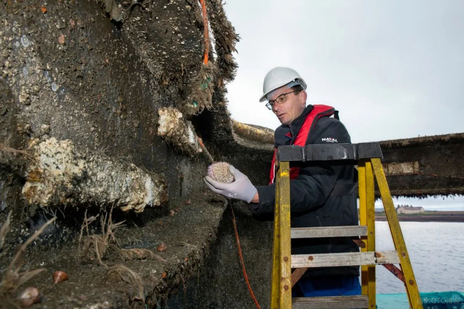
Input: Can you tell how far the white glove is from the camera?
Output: 2.00 m.
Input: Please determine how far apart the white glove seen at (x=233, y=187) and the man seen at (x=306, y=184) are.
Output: 0.34 m.
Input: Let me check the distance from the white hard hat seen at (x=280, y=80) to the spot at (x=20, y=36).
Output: 1.32 m.
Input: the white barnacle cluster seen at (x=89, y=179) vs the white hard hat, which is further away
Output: The white hard hat.
